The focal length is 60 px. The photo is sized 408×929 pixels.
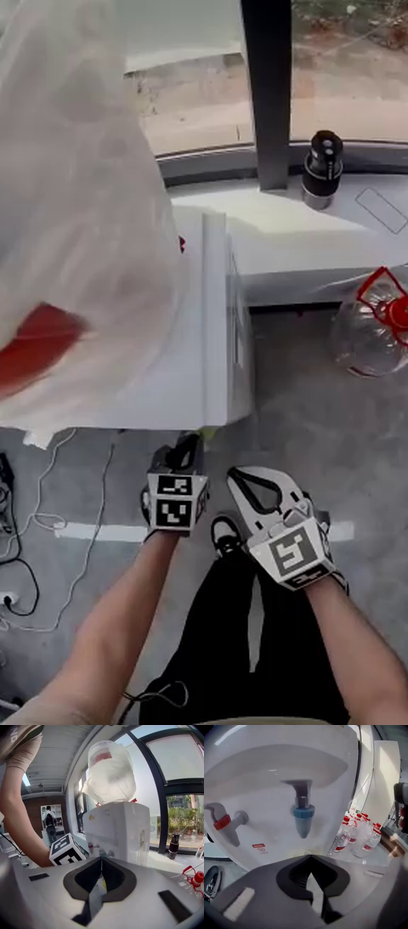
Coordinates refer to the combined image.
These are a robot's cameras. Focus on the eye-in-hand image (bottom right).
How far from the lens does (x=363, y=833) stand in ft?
1.72

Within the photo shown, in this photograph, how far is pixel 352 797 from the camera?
88.1 centimetres

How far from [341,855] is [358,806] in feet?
2.97

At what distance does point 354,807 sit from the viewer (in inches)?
34.81

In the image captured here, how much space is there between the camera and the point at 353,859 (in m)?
0.55

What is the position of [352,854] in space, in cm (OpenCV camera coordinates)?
(55.8, 34.1, 58.0)

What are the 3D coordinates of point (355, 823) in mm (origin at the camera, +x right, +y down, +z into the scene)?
(504, -35, 503)

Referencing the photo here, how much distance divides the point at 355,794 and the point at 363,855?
1.03 m

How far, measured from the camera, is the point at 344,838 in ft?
1.52

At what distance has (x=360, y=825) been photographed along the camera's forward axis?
0.51 m

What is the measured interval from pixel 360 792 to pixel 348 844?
92.3cm

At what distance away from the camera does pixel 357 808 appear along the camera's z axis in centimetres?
83.6

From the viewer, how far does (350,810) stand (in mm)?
911
